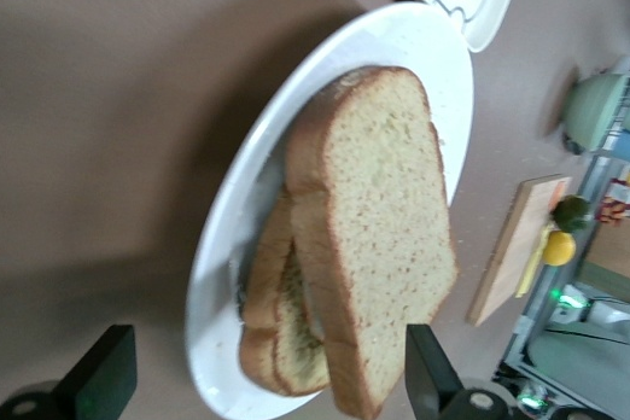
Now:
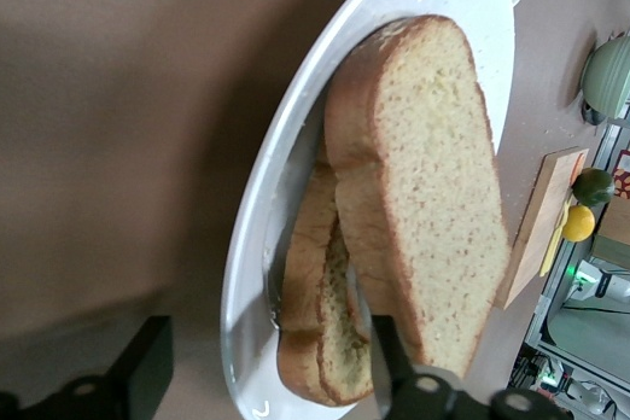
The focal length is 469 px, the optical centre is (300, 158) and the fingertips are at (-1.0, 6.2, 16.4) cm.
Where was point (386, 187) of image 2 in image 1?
[331, 212]
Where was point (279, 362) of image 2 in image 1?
[239, 354]
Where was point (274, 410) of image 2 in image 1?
[232, 395]
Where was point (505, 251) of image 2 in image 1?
[451, 271]
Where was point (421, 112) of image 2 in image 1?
[373, 149]
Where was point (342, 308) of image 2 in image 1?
[298, 311]
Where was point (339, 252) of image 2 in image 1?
[297, 263]
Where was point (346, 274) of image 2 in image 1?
[303, 282]
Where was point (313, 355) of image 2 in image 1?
[267, 349]
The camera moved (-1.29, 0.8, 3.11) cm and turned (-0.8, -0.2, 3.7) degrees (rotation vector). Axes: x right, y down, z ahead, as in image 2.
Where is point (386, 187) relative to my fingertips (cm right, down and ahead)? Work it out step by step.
Match in image 1: (331, 212)
Lens distortion: small
Without the rotation = (331, 212) rotated by (0.8, 0.2, -3.7) degrees = (336, 203)
Disparity in x = 336 − 386 = -50 px
Pixels from centre = 336 − 300 = 36 px
Depth = (focal length × move right − pixels from centre × move ahead) / disparity = (469 × (-1.29) − 36 × 3.11) / (-50) = (-605.01 − 111.96) / (-50) = -716.97 / (-50) = 14.3 cm
Right of the camera = (x − centre x) × depth / focal length = (386 − 300) × 14.3 / 469 = 2.6 cm
Down from the camera = (y − centre y) × depth / focal length = (187 − 158) × 14.3 / 469 = 0.9 cm
From the fingertips = (right, down, depth) − fingertips = (2.6, 0.9, 14.3) − (-1.0, 6.2, 16.4) = (3.6, -5.3, -2.1) cm
Between the fingers? no
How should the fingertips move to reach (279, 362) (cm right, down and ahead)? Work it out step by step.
Match in image 1: (239, 354)
Lens distortion: small
Without the rotation = (239, 354) rotated by (0.8, 0.2, -3.7) degrees = (253, 350)
Disparity in x = 253 − 279 = -26 px
Pixels from centre = 253 − 300 = -47 px
Depth = (focal length × move right − pixels from centre × move ahead) / disparity = (469 × (-1.29) − (-47) × 3.11) / (-26) = (-605.01 − (-146.17)) / (-26) = -458.84 / (-26) = 17.6 cm
Right of the camera = (x − centre x) × depth / focal length = (279 − 300) × 17.6 / 469 = -0.8 cm
Down from the camera = (y − centre y) × depth / focal length = (362 − 158) × 17.6 / 469 = 7.7 cm
From the fingertips = (right, down, depth) − fingertips = (-0.8, 7.7, 17.6) − (-1.0, 6.2, 16.4) = (0.2, 1.5, 1.2) cm
Between the fingers? maybe
